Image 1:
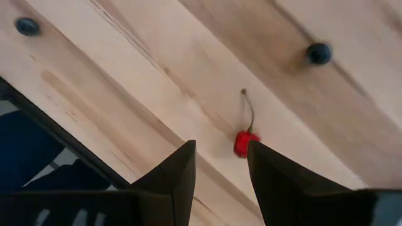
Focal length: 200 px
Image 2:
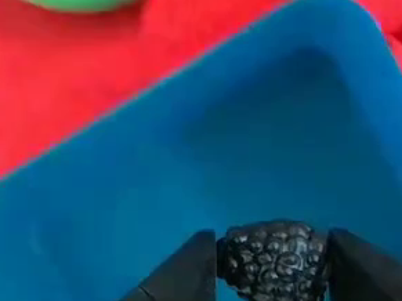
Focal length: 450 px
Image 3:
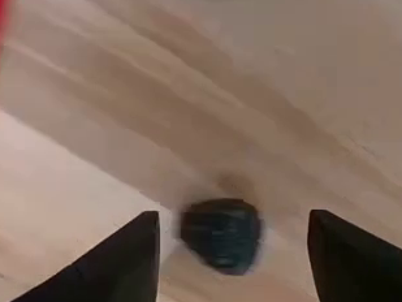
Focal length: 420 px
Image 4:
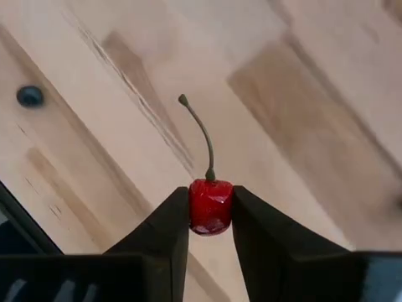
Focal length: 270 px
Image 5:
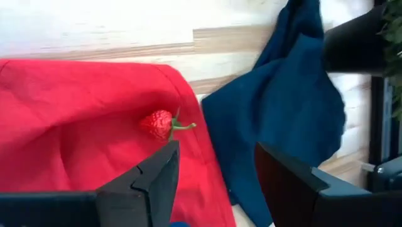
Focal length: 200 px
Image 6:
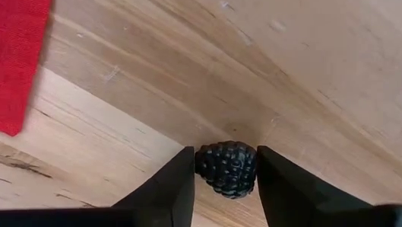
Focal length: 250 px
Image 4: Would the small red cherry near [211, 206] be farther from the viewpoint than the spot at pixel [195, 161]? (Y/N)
N.
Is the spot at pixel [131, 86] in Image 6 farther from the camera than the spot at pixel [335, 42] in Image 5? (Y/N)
N.
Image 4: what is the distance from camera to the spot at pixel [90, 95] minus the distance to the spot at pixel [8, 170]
-3.1 cm.
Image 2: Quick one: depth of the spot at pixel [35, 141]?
22.1 cm.
